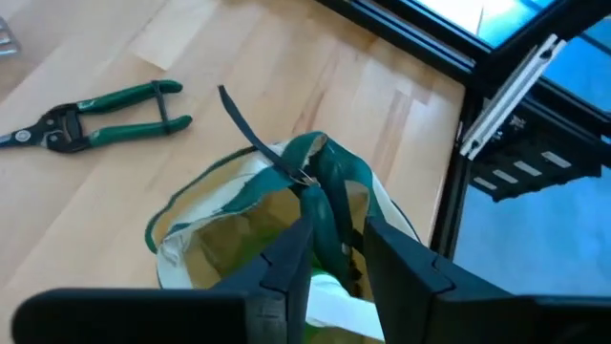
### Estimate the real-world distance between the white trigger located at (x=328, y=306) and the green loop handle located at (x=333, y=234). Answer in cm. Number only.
5.1

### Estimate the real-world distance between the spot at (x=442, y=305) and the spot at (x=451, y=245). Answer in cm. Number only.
31.7

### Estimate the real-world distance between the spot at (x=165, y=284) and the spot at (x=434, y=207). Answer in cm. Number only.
30.1

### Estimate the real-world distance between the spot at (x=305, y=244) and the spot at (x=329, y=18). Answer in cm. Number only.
38.4

